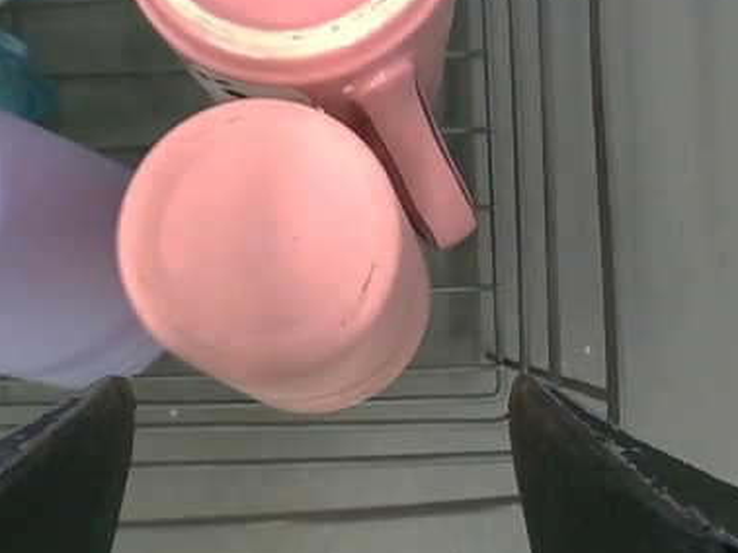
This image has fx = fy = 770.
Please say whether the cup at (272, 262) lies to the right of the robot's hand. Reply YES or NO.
NO

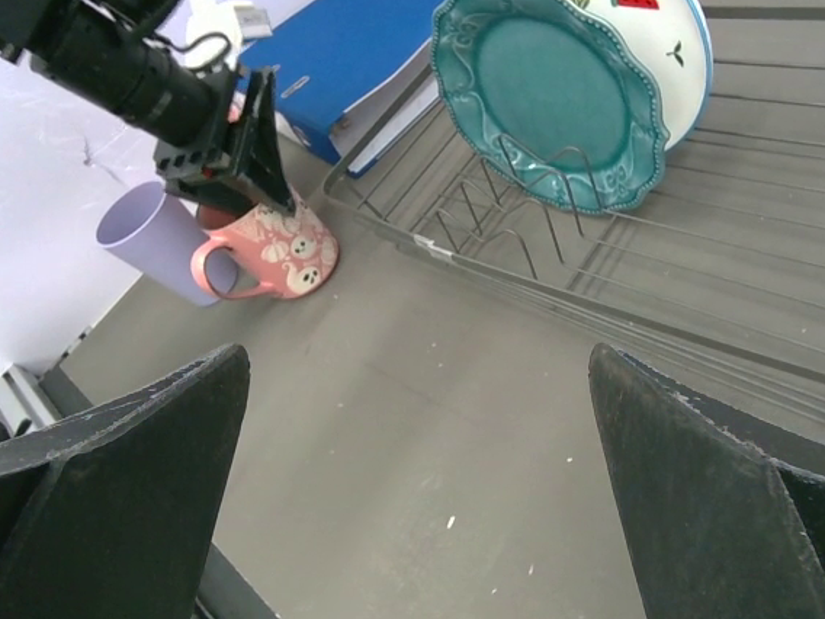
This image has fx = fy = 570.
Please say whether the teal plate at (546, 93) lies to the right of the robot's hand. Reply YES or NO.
YES

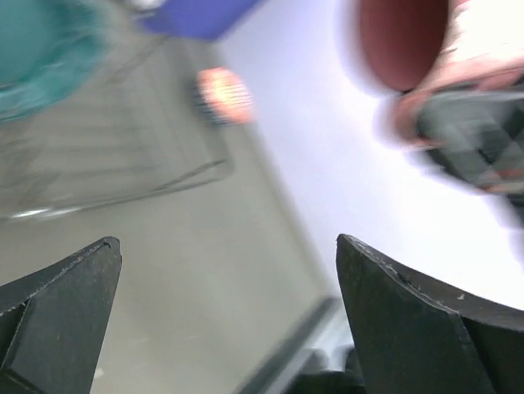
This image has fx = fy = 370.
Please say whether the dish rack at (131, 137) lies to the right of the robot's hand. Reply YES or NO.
NO

